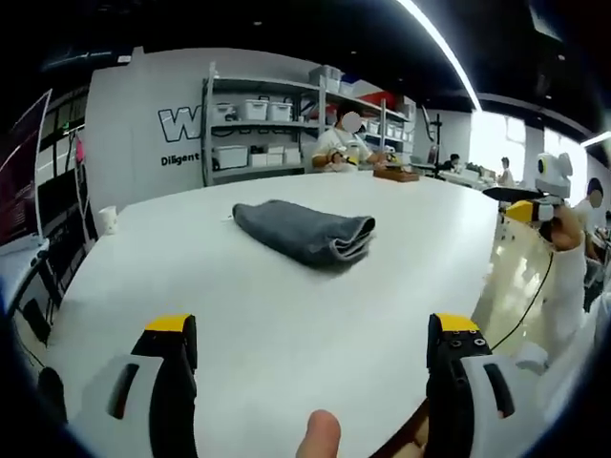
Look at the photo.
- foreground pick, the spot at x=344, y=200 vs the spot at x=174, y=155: The spot at x=344, y=200.
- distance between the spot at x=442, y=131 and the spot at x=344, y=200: 618.1 centimetres.
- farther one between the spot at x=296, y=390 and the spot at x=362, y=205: The spot at x=362, y=205.
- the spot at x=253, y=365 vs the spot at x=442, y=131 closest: The spot at x=253, y=365.
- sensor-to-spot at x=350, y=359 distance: 17.8 centimetres.
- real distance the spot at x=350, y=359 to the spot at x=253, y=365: 10.1 centimetres.
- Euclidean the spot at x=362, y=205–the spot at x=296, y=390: 62.1 centimetres.
